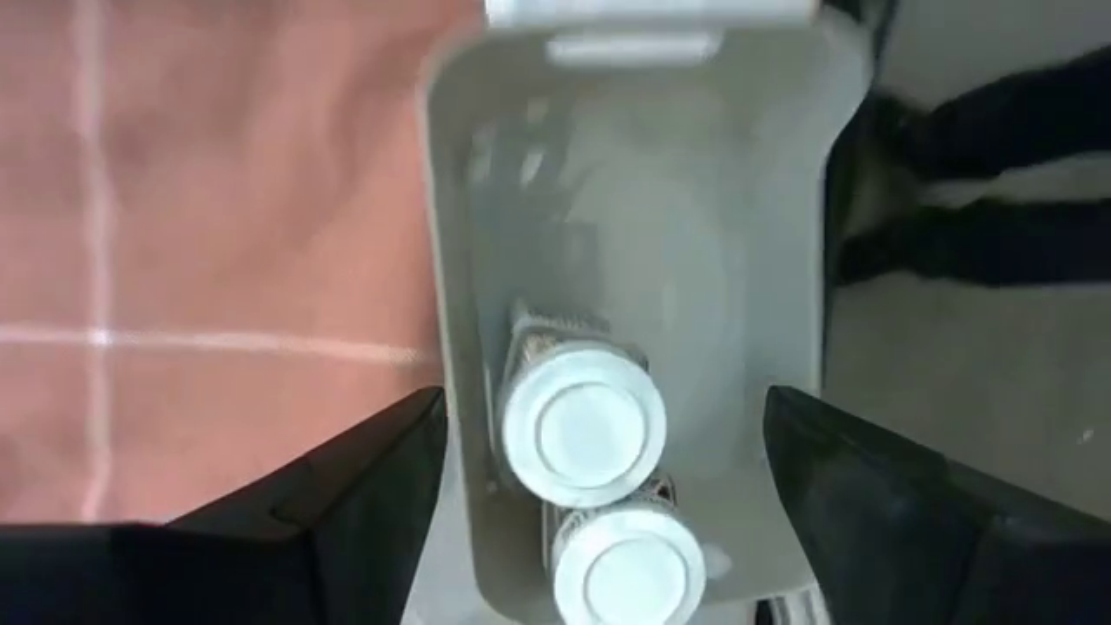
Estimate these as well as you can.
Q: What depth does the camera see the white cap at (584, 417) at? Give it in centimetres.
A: 16.0 centimetres
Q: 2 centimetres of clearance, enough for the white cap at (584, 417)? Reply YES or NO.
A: NO
